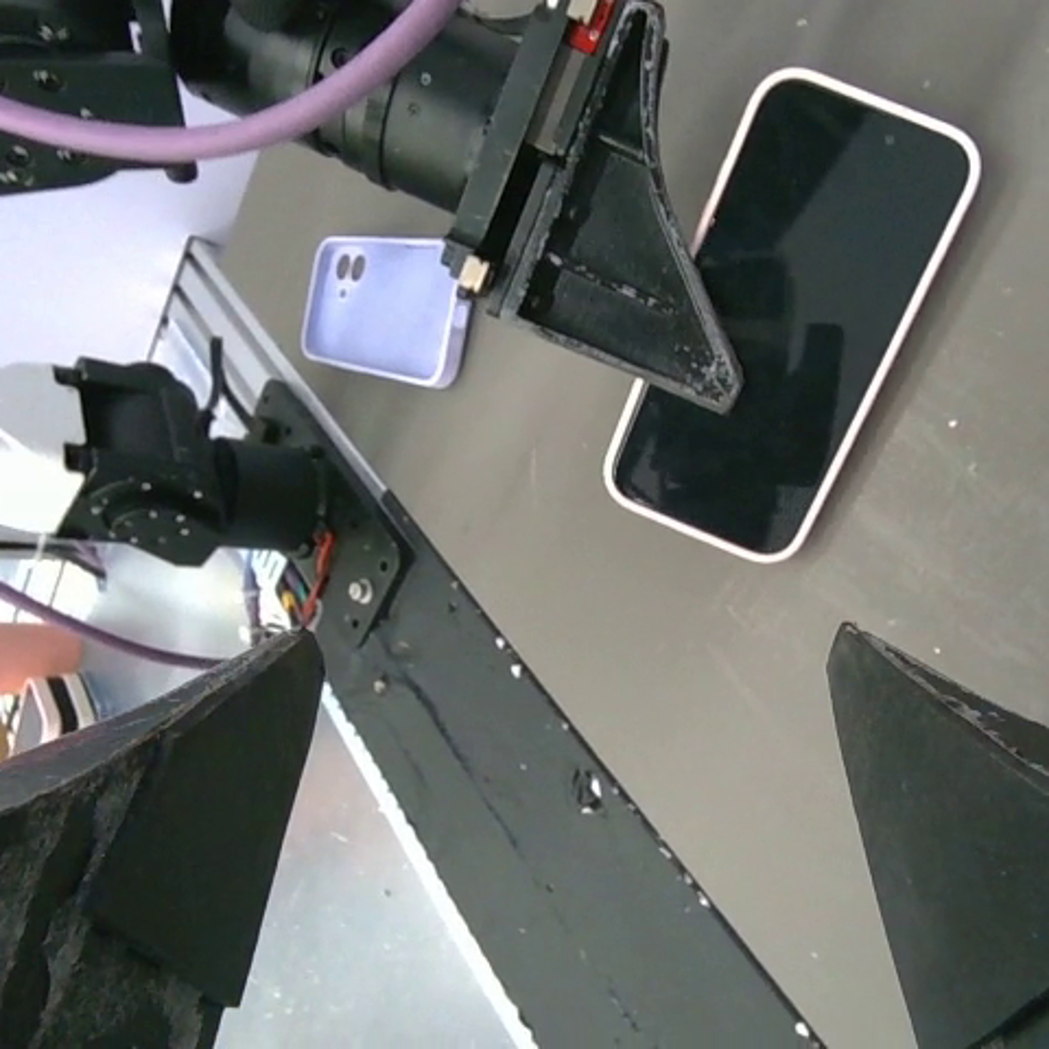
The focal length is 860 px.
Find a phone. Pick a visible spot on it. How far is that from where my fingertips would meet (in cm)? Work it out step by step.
Where the fingertips would meet: pixel (574, 648), depth ≈ 14.9 cm
Phone: pixel (842, 197), depth ≈ 29.3 cm
Ahead = object depth - fingertip depth = 29.3 - 14.9 = 14.4 cm
Right of the fingertips ≈ 8.9 cm
Down from the fingertips ≈ -13.5 cm
Distance = sqrt(ahead^2 + right^2 + down^2) = sqrt(14.4^2 + 8.9^2 + (-13.5)^2) = 21.7 cm
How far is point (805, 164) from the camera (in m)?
0.302
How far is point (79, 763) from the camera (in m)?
0.087
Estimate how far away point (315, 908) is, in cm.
48.9
